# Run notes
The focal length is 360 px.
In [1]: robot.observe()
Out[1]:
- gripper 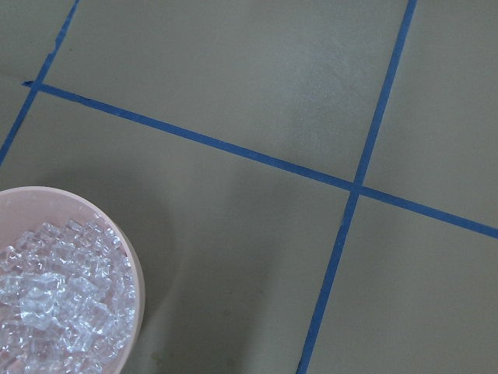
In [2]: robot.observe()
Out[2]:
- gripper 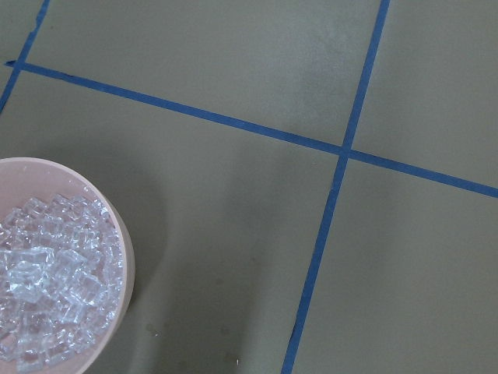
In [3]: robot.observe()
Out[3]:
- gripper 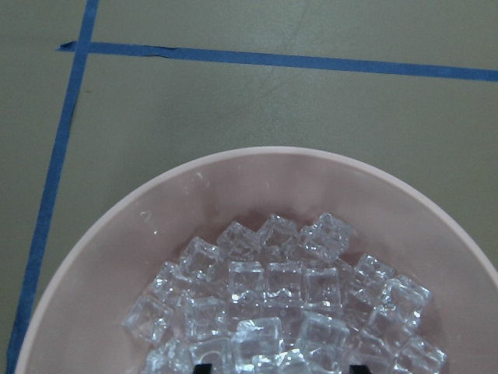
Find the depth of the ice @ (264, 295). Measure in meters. 0.201 m.
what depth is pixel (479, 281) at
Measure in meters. 0.154 m.
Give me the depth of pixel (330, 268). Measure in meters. 0.204 m.
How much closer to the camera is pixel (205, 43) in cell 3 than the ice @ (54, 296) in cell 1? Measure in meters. 0.062 m.
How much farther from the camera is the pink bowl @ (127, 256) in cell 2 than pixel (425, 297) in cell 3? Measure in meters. 0.123 m.
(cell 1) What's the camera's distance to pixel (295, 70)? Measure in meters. 0.433 m.
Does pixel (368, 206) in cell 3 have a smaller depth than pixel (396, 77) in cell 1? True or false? True.
